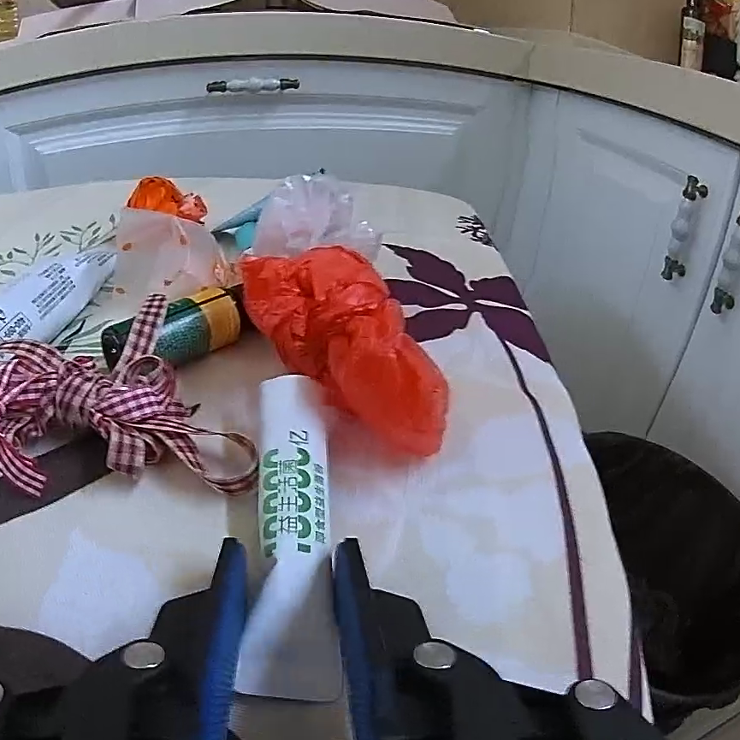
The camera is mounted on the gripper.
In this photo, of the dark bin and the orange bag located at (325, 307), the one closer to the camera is the orange bag.
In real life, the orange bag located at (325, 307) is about 77 millimeters long.
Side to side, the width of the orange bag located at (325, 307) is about 35 millimeters.
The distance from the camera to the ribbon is 148 millimeters.
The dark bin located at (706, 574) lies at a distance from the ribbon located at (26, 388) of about 557 millimeters.
